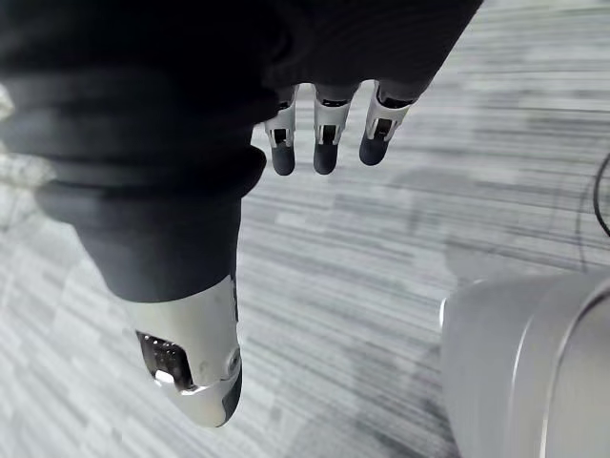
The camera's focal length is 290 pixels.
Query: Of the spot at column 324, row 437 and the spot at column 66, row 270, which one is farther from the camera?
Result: The spot at column 66, row 270
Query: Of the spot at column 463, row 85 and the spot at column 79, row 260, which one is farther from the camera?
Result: The spot at column 79, row 260
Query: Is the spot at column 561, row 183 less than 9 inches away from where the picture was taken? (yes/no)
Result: No
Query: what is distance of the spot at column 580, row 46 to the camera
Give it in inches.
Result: About 21.7 inches
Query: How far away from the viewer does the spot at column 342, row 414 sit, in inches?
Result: About 23.4 inches
